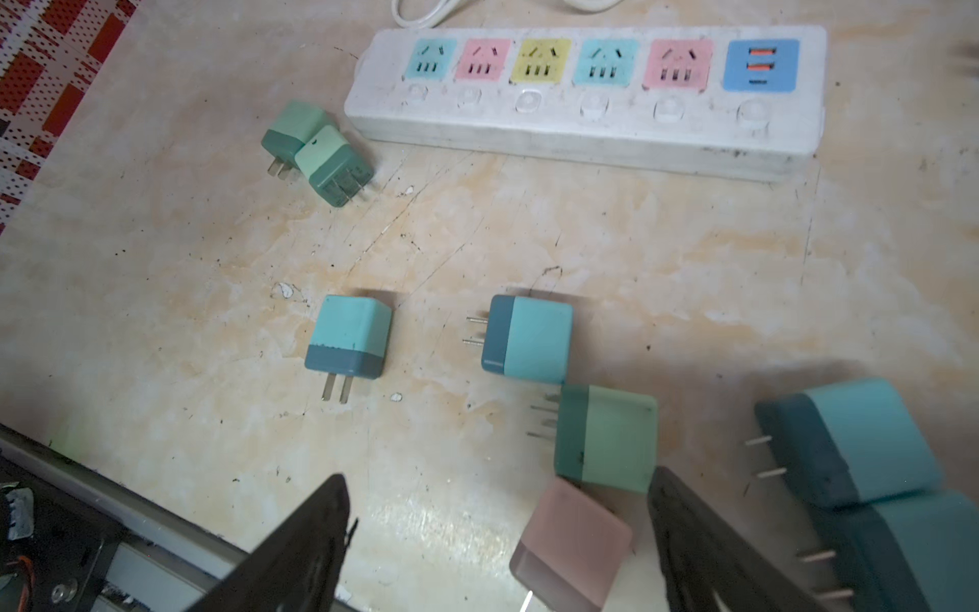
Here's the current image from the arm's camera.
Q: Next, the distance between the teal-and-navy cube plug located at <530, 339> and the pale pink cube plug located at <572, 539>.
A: 88 millimeters
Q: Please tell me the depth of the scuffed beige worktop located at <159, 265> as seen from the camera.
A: 307 millimeters
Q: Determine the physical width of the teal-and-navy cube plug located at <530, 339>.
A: 45 millimeters
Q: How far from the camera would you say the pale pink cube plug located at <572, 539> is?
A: 156 millimeters
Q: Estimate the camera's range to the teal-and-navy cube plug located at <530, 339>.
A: 182 millimeters
